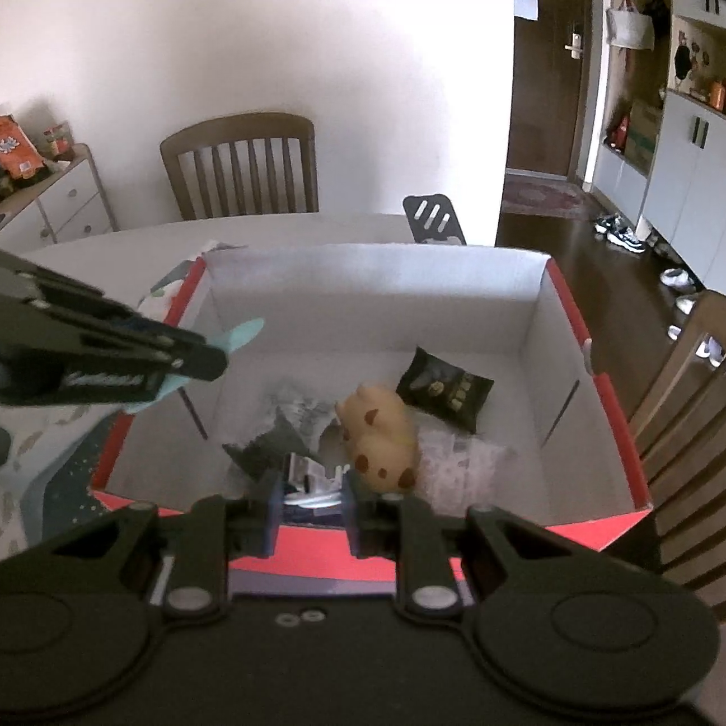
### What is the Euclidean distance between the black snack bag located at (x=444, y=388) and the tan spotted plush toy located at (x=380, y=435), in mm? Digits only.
73

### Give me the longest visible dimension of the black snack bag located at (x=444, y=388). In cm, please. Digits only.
6.7

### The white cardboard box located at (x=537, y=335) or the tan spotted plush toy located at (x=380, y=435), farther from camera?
white cardboard box

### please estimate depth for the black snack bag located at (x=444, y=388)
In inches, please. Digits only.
11.9

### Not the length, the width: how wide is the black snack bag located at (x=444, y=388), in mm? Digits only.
43

